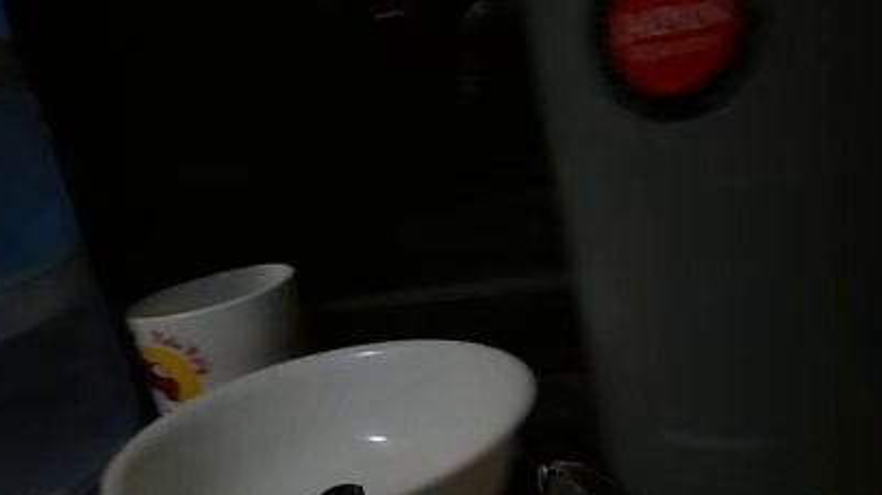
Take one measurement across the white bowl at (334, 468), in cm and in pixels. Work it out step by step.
Real span ≈ 14.4 cm
Edge pixels: (107, 472), (506, 465)
Span in pixels = sqrt((506 - 107)^2 + (472 - 465)^2) = 399 px
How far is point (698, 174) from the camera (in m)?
0.25
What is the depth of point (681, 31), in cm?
23.9
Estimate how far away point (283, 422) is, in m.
0.38
